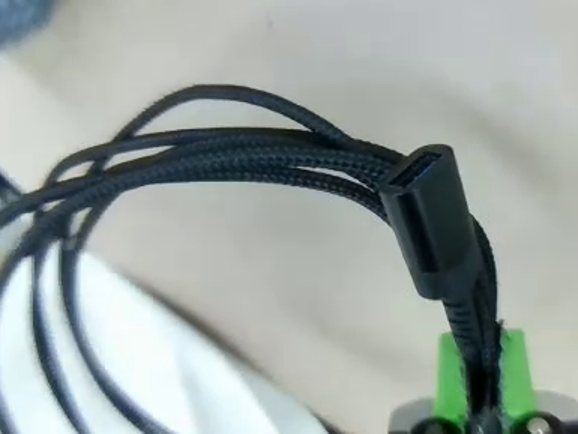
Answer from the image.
How far away from the viewer does the black plug seen at (427, 212) sit?
Options: 113 mm | 58 mm
113 mm

At what distance from the camera does the spot at pixel (367, 57) appear?
Options: 154 mm | 230 mm
230 mm

How far is the spot at pixel (449, 355) from where the picture was taken?
Options: 129 mm | 70 mm
129 mm

What's the additional depth of the spot at pixel (298, 419) compared with the spot at pixel (322, 38)?
Options: 125 mm | 68 mm | 37 mm
125 mm

